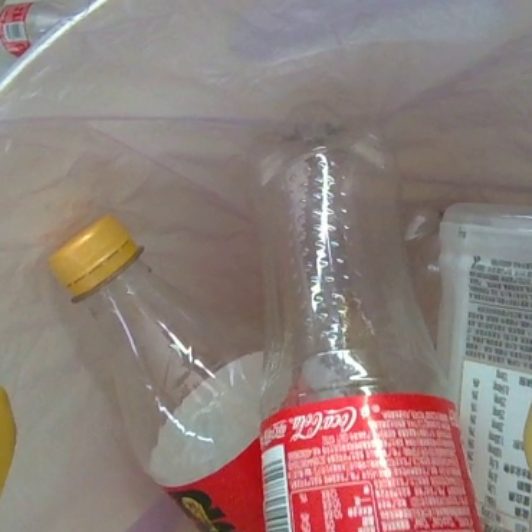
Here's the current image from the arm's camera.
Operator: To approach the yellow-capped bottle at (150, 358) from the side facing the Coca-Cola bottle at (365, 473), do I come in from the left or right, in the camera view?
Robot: right
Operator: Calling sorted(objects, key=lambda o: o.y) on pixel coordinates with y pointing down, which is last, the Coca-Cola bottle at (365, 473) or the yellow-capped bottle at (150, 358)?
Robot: the Coca-Cola bottle
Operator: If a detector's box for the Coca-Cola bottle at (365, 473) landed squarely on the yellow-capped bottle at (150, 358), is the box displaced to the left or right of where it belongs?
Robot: left
